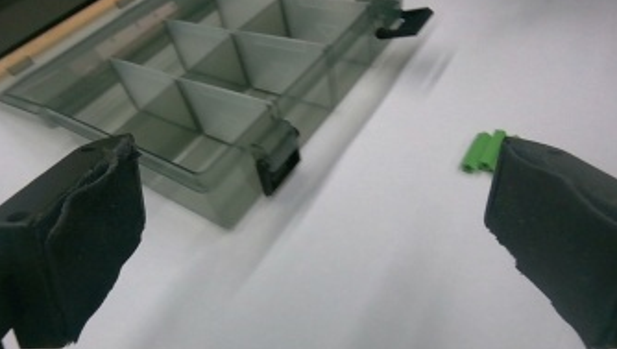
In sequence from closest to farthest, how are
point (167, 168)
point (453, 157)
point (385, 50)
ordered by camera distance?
point (167, 168) → point (453, 157) → point (385, 50)

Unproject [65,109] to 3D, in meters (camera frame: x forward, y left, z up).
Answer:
(0.223, 0.140, 0.037)

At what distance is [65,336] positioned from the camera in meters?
0.06

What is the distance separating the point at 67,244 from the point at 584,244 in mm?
89

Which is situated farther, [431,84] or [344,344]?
[431,84]

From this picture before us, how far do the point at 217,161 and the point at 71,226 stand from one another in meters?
0.10

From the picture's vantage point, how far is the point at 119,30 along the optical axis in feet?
1.18

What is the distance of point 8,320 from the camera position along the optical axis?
0.198 feet

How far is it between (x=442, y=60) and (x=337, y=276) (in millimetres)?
161

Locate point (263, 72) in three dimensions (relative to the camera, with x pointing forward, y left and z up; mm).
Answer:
(247, 28, 63)

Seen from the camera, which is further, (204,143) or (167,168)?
(204,143)

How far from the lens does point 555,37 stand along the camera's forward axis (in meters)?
0.25

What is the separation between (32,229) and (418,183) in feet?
0.54

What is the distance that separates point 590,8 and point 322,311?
0.27 meters

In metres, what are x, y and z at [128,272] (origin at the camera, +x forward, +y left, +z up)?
(0.183, 0.084, -0.046)

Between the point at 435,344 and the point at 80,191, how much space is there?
12.6cm

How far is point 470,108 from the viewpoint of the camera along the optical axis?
0.22 m

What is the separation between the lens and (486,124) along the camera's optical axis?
0.21 m

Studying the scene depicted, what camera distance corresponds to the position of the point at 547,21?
0.27 meters

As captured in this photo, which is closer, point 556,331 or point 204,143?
point 556,331

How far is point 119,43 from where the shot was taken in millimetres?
247

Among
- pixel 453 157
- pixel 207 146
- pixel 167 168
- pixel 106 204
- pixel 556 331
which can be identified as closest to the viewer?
pixel 106 204

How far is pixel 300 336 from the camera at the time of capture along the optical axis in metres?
0.15
